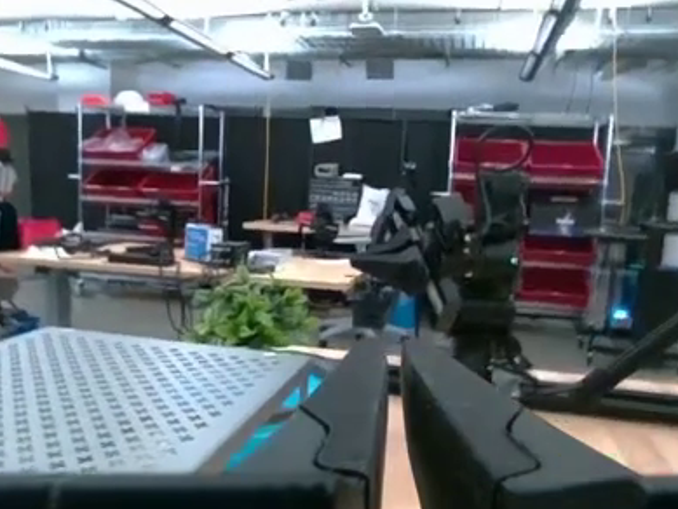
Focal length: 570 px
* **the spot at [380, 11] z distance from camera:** 464.5cm
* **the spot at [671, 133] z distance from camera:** 465.0cm
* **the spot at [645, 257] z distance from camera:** 395.8cm
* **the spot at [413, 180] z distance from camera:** 493.1cm
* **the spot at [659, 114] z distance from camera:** 468.6cm
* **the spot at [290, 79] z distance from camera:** 520.1cm
